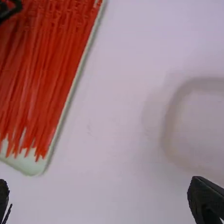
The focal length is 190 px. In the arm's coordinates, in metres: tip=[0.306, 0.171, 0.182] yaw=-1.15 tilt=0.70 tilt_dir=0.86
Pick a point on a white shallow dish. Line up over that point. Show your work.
White shallow dish: at (213, 126)
Where the gripper would land: (146, 163)
Offset right in the image: about 0.097 m
Offset up in the image: about 0.052 m
Image right, in the arm's axes = (cos(yaw), sin(yaw)) = (cos(-1.15), sin(-1.15)) = (0.408, -0.913)
Image up, in the arm's axes = (-sin(yaw), cos(yaw)) = (0.913, 0.408)
Move = offset right * image right + offset up * image up = 0.097 * (0.408, -0.913) + 0.052 * (0.913, 0.408) = (0.087, -0.067) m
New position = tip + move = (0.306, 0.171) + (0.087, -0.067) = (0.393, 0.104) m
Distance to move = sqrt(0.087^2 + (-0.067)^2) = 0.110 m
Lined up to begin with (within 0.02 m)? 0.110 >= 0.02, so no
